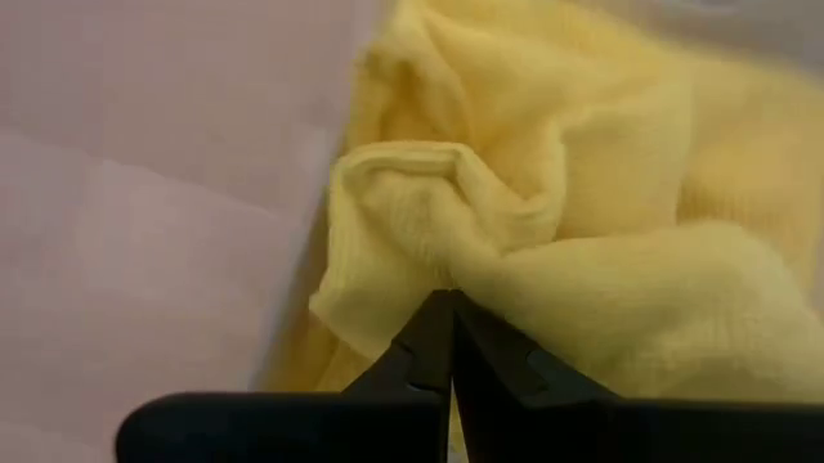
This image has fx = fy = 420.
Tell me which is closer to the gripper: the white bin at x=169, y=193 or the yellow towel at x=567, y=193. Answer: the yellow towel
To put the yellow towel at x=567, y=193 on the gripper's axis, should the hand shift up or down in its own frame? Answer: up
